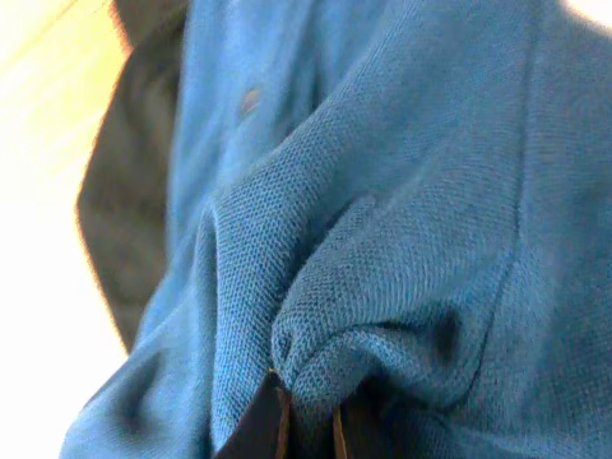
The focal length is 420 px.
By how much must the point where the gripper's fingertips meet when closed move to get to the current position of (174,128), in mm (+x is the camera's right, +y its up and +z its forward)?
(-76, 91, 137)

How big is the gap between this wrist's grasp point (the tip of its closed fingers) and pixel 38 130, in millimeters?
288

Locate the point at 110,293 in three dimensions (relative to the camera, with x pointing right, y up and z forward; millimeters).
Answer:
(-107, -35, 228)

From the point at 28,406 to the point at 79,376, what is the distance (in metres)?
0.041

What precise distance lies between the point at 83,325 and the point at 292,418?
0.209 meters

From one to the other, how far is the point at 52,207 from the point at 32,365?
0.096m

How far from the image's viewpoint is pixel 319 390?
0.245ft

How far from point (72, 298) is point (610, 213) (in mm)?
261

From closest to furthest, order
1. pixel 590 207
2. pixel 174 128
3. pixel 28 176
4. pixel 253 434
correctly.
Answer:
pixel 253 434 < pixel 590 207 < pixel 174 128 < pixel 28 176

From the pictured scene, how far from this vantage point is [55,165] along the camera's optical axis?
0.274 meters

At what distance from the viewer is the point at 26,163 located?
0.287m

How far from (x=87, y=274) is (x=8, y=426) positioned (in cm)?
9.7

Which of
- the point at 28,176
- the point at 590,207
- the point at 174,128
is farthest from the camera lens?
the point at 28,176

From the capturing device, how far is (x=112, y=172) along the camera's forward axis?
0.250 meters

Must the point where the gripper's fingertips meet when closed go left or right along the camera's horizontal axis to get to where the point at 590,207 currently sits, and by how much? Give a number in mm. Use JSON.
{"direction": "right", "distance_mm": 80}

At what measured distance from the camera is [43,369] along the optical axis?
0.240 m

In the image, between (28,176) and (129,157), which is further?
(28,176)

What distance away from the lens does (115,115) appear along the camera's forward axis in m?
0.251

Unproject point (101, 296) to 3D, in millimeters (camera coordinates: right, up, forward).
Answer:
(-114, -37, 233)

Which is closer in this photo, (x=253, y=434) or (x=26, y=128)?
(x=253, y=434)

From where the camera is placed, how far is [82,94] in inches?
11.00

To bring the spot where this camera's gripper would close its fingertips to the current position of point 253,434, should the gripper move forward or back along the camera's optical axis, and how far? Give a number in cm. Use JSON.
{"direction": "back", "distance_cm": 3.4}

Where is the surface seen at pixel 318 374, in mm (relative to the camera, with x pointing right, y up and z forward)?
(2, -27, 77)

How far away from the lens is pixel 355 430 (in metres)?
0.062

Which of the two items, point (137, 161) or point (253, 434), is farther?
point (137, 161)

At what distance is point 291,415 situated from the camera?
2.66 inches

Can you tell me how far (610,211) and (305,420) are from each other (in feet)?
0.347
